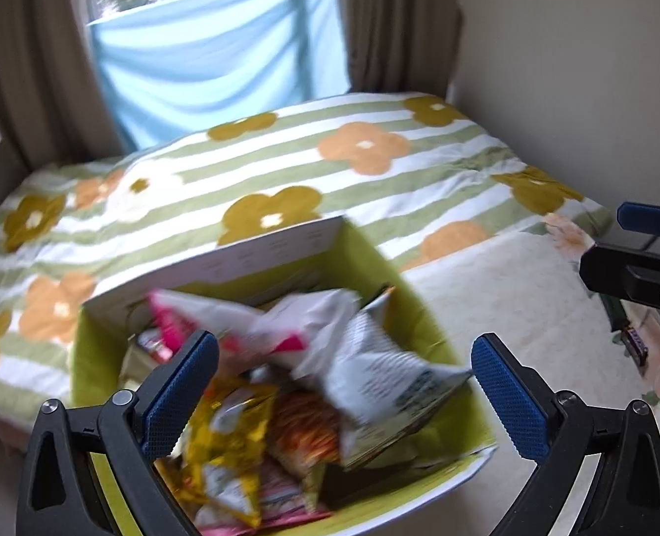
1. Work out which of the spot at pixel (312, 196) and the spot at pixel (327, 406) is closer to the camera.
spot at pixel (327, 406)
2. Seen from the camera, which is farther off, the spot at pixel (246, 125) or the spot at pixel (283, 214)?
spot at pixel (246, 125)
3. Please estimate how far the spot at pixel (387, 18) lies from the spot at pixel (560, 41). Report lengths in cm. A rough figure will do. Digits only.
71
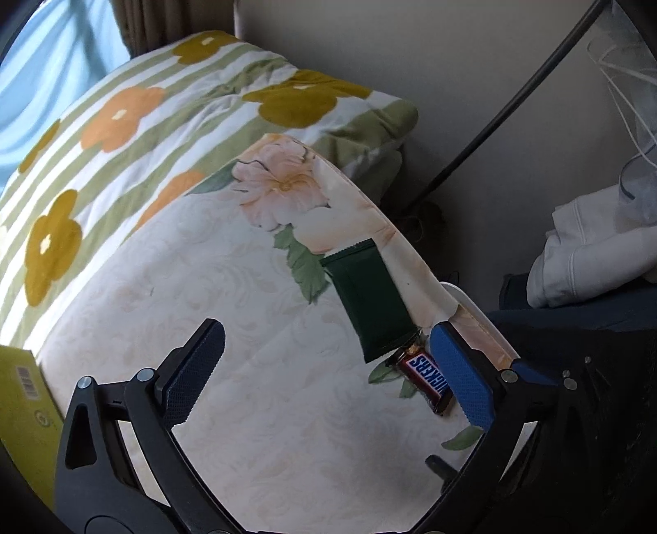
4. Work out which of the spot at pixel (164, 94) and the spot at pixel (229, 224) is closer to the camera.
spot at pixel (229, 224)
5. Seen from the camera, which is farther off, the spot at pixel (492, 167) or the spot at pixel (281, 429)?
spot at pixel (492, 167)
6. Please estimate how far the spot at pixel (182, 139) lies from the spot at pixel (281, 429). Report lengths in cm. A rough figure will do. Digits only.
57
